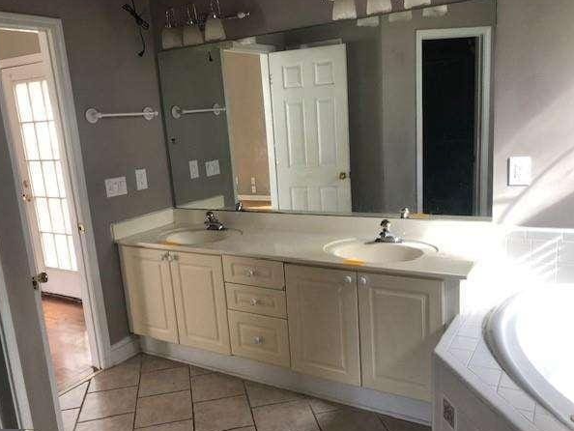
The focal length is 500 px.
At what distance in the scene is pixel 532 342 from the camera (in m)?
1.89

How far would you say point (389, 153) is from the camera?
8.43ft

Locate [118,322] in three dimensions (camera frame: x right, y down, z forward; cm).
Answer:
(-104, 66, 306)

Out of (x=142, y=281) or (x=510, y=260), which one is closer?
(x=510, y=260)

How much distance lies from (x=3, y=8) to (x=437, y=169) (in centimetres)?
225

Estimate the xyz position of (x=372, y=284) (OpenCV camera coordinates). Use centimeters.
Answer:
(38, 30, 219)

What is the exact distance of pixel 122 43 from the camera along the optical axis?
9.79 ft

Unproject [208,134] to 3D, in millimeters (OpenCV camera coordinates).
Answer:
(-507, -520, 3205)

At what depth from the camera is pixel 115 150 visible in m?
2.97

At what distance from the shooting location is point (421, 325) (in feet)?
6.95

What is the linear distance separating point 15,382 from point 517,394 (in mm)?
1316

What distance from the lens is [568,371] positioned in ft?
6.22

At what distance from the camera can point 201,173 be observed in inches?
128

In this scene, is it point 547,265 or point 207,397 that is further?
point 207,397

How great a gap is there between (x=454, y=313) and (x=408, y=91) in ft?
3.60

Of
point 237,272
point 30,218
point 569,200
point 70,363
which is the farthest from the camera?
point 30,218

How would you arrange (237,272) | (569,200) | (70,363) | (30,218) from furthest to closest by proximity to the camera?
(30,218)
(70,363)
(237,272)
(569,200)

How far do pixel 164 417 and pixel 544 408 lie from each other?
5.93ft

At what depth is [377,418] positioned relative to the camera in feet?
7.81

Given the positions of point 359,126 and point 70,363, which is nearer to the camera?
point 359,126

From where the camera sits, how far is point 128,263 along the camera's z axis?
9.84ft

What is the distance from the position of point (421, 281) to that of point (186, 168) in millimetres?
1823

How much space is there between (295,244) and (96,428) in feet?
4.41
